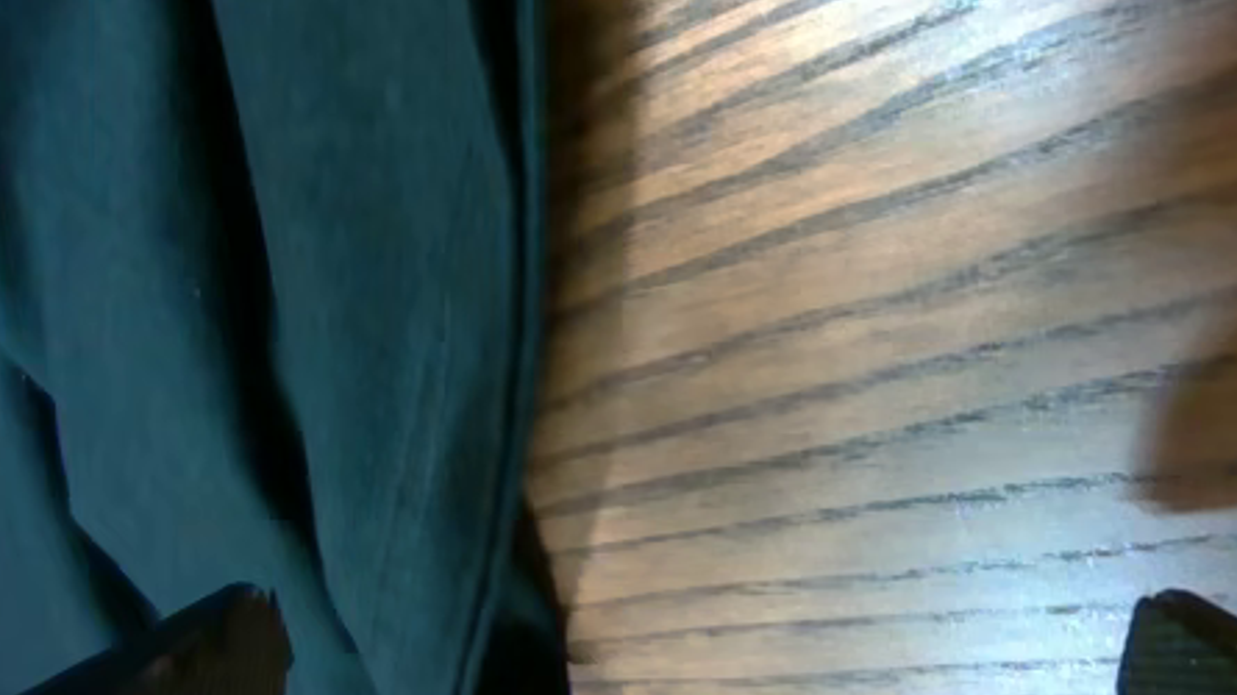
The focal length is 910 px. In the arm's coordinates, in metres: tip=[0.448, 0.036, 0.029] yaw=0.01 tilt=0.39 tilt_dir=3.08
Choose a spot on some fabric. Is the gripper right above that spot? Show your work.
Fabric: pixel (184, 76)
Going straight down, the gripper lands at: (803, 461)
Offset right in the image ≈ -0.095 m
Offset up in the image ≈ 0.049 m
Image right, in the arm's axes = (cos(yaw), sin(yaw)) = (cos(0.01), sin(0.01)) = (1.000, 0.010)
Image up, in the arm's axes = (-sin(yaw), cos(yaw)) = (-0.010, 1.000)
Move = offset right × image right + offset up × image up = -0.095 × (1.000, 0.010) + 0.049 × (-0.010, 1.000) = (-0.095, 0.048) m
Goal = tip + move = (0.448, 0.036) + (-0.095, 0.048) = (0.353, 0.084) m
Distance to move = √((-0.095)² + 0.048²) = 0.106 m
Lined up (within 0.02 m)? 0.106 ≥ 0.02, so no
